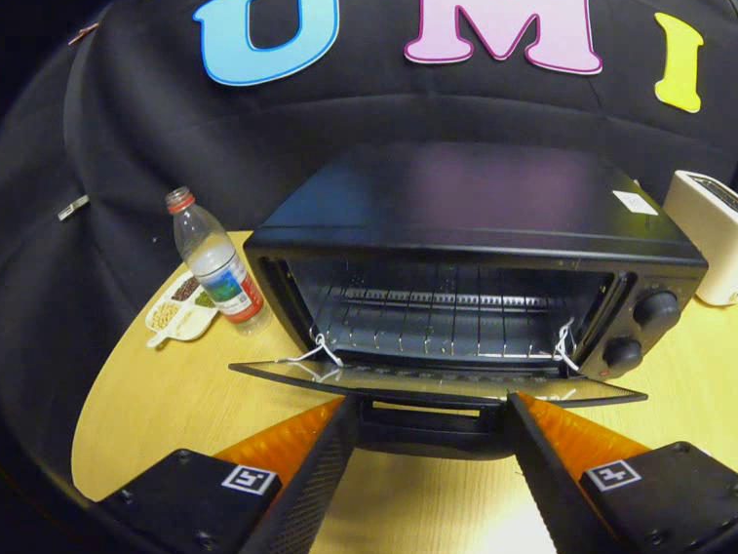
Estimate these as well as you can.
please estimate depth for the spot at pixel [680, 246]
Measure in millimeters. 135 millimeters
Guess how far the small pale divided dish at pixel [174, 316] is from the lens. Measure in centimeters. 44.6 centimeters
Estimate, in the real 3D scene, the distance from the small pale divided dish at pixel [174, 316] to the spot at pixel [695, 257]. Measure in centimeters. 64.1 centimeters
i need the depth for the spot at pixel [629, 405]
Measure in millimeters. 202 millimeters
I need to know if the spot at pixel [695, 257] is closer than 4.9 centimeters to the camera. No
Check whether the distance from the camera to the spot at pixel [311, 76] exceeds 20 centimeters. Yes
